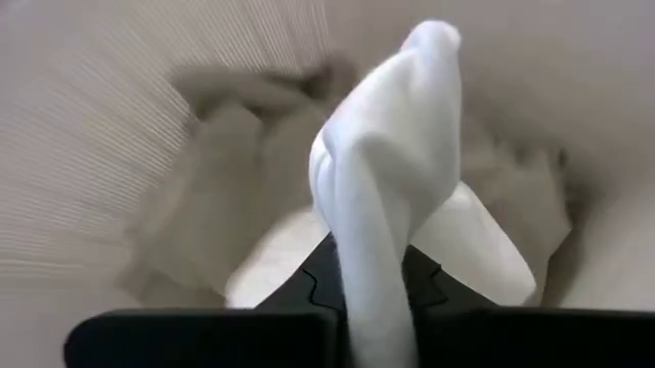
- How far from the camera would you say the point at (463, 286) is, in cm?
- 6.6 cm.
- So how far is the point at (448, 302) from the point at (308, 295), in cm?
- 2.6 cm.
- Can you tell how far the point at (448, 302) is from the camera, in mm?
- 60 mm.
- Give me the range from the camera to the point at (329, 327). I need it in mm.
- 34 mm.
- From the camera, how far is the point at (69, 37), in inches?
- 6.5 in.
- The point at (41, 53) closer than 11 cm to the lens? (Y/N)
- N.
